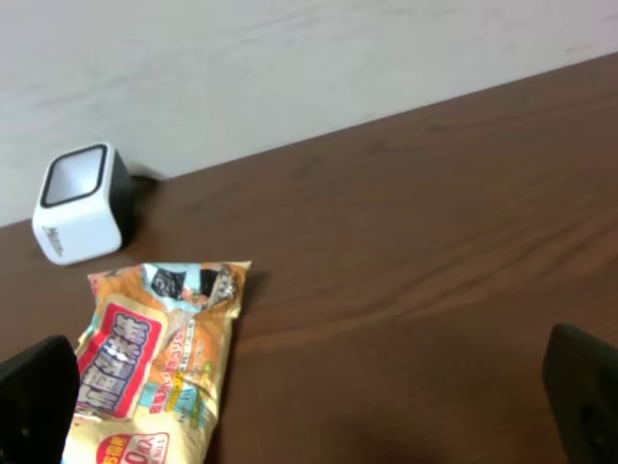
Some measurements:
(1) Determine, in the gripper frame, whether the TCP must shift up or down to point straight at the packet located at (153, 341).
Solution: Down.
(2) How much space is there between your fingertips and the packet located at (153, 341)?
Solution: 9.6 inches.
